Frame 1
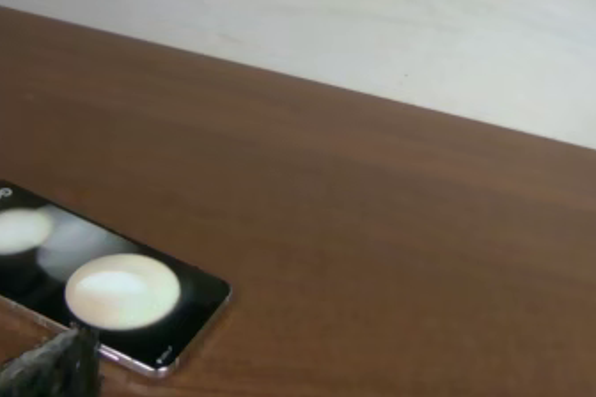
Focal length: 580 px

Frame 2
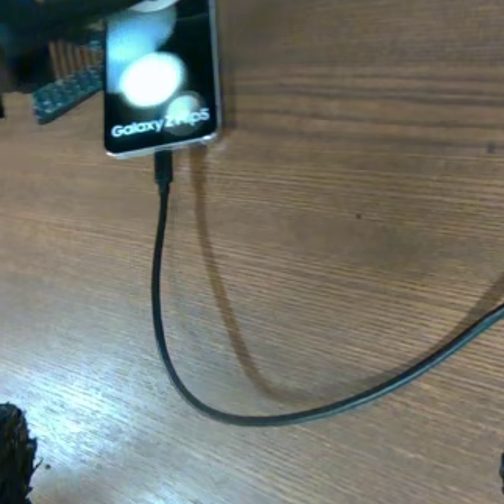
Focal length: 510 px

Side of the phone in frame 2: left.
